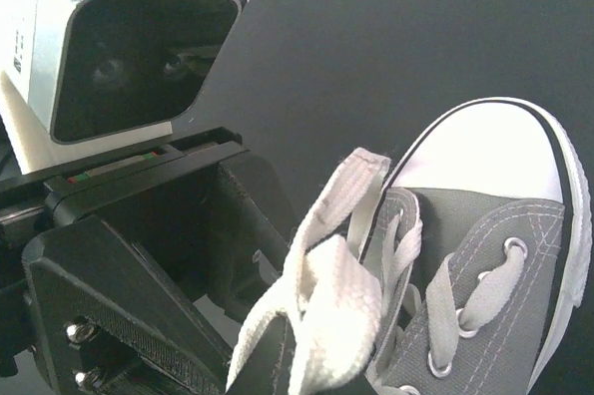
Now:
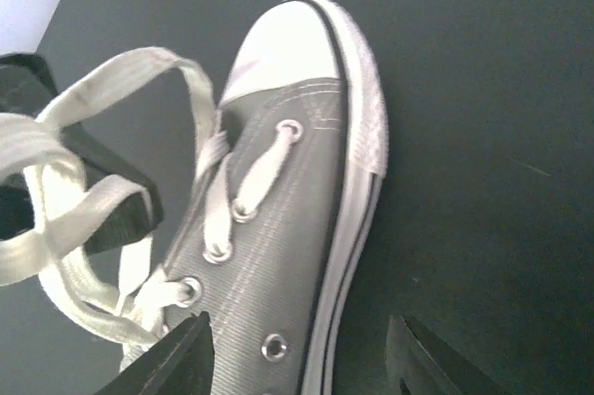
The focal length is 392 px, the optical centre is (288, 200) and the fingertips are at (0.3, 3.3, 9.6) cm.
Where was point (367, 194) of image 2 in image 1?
[565, 327]
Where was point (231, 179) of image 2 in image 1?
[454, 286]
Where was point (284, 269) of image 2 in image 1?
out of view
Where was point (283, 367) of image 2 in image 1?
out of view
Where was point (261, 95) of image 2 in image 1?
[471, 196]
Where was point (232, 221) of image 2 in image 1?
[458, 335]
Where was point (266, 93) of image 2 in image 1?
[478, 196]
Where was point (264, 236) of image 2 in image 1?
[487, 359]
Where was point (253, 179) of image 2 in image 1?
[479, 293]
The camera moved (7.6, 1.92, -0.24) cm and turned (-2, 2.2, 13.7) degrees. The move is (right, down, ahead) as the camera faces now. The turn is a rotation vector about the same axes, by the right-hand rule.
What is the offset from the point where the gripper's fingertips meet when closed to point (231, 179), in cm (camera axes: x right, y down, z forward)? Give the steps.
Match in image 1: (454, 286)
Lens distortion: small
Corrected for the turn = (454, 286) rotated by (2, -2.2, -13.7) degrees = (449, 232)
Parallax in x = 449 - 231 = 218 px
Pixels from centre = 449 - 288 = 161 px
Depth = (focal length * move right - pixels from centre * move ahead) / parallax = (392 * 7.6 - 161 * (-0.24)) / 218 = (2979.2 - (-38.64)) / 218 = 3017.84 / 218 = 13.8 cm
Right of the camera = (x - centre x) * depth / focal length = (231 - 288) * 13.8 / 392 = -2.0 cm
Down from the camera = (y - centre y) * depth / focal length = (179 - 200) * 13.8 / 392 = -0.7 cm
From the fingertips = (right, down, depth) - fingertips = (-2.0, -0.7, 13.8) - (0.3, 3.3, 9.6) = (-2.3, -4.0, 4.2) cm
Between the fingers? no
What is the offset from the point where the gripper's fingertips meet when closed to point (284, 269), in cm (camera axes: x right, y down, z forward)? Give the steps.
Match in image 1: out of view, so can't triangulate
Depth ≈ 12.9 cm
Right of the camera = (x - centre x) * depth / focal length = (284 - 288) * 12.9 / 392 = -0.1 cm
Down from the camera = (y - centre y) * depth / focal length = (269 - 200) * 12.9 / 392 = 2.3 cm
From the fingertips = (right, down, depth) - fingertips = (-0.1, 2.3, 12.9) - (0.3, 3.3, 9.6) = (-0.4, -1.0, 3.3) cm
Between the fingers? no
